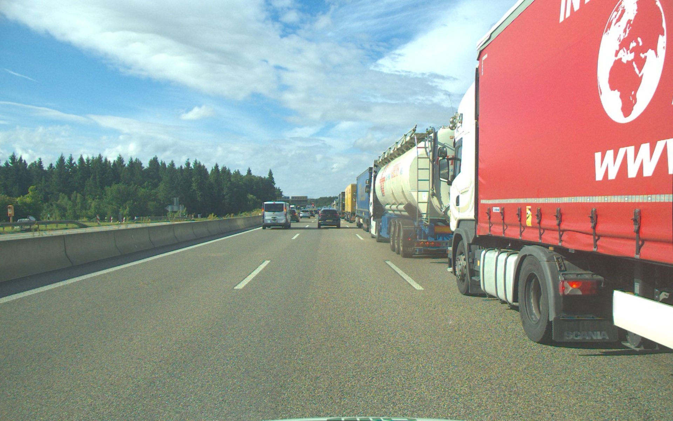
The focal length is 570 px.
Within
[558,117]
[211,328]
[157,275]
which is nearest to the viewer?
[558,117]

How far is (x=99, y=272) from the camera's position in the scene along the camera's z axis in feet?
44.5

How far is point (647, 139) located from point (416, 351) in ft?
9.83

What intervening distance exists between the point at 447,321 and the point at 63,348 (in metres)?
4.78

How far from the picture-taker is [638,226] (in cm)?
451

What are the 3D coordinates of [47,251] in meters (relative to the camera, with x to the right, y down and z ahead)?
(-7.08, 1.01, 13.60)

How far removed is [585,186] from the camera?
541 cm

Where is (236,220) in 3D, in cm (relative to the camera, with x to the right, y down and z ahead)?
(-787, 93, 4206)

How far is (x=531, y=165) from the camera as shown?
267 inches

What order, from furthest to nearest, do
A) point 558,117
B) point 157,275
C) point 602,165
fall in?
point 157,275
point 558,117
point 602,165

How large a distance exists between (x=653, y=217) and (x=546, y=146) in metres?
2.20

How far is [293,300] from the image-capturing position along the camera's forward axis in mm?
9382

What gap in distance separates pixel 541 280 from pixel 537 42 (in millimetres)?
2701

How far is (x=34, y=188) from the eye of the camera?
72873mm

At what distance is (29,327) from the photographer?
720 centimetres

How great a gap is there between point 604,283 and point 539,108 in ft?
6.60

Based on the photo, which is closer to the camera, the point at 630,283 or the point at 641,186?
the point at 641,186

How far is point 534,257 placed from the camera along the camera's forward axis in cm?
685

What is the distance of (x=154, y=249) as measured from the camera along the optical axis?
68.6ft

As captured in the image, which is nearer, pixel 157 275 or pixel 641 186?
pixel 641 186

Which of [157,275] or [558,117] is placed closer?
[558,117]

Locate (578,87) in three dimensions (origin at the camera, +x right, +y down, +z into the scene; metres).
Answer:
(2.33, -1.12, 5.57)

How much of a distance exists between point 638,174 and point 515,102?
10.1 feet
